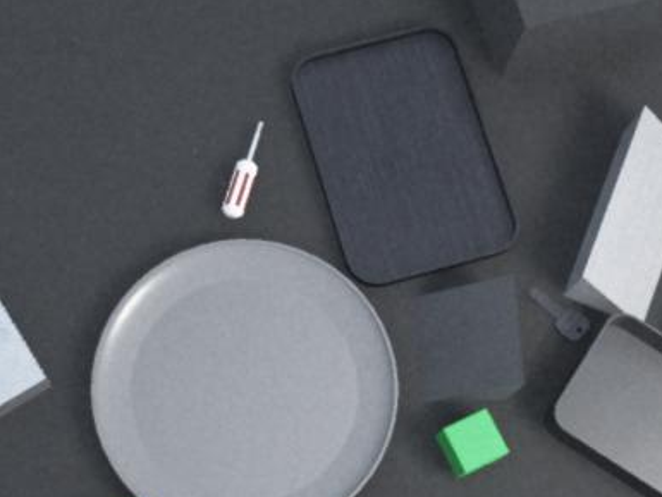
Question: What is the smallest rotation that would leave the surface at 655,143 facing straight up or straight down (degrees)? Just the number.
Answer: 41

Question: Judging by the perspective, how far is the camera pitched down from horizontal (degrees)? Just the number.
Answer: 72

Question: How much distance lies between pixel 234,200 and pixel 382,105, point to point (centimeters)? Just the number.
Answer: 13.2

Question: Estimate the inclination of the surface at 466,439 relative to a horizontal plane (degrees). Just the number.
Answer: 0

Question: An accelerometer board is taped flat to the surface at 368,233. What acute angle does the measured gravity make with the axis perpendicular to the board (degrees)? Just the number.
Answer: 0

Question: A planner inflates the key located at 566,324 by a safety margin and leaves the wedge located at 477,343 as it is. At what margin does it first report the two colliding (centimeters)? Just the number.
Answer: 2.2

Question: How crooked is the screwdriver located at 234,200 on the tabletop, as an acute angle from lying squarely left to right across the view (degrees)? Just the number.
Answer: 74

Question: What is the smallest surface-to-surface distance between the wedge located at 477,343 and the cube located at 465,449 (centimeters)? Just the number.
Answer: 1.1

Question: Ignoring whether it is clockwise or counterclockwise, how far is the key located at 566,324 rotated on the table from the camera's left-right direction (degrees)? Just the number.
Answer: 42

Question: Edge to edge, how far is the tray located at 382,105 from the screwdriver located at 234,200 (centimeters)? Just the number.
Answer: 2.8

